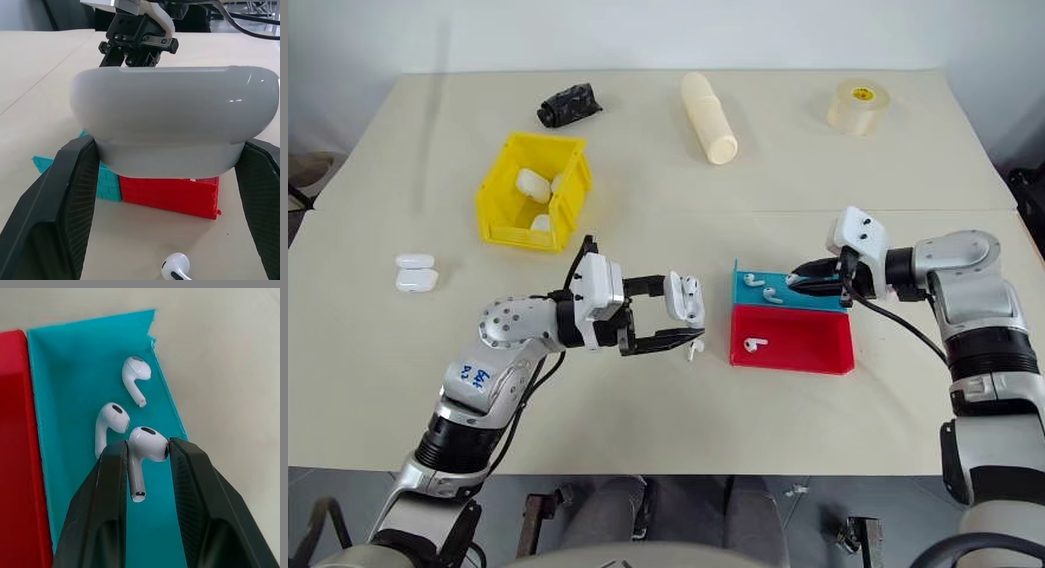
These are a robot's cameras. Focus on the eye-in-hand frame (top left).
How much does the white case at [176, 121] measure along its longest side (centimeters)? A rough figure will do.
I make the white case at [176, 121] about 6 centimeters.
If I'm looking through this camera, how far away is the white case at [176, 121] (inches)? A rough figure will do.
It's about 3 inches away.
